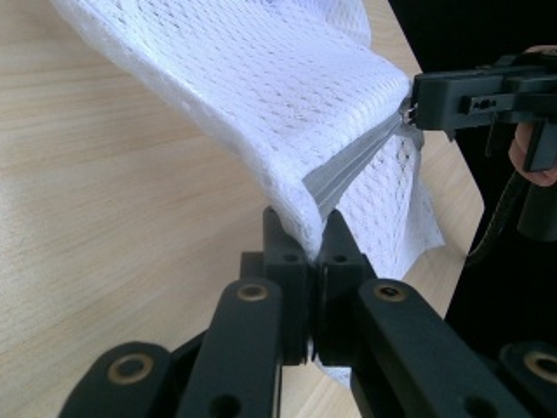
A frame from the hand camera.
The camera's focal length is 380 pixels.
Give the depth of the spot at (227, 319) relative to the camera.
6.3 centimeters
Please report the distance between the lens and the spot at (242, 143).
9.5 centimeters
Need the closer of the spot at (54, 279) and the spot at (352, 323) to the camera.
the spot at (352, 323)
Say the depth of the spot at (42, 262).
10.4 centimeters
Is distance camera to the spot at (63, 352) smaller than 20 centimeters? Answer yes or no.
yes
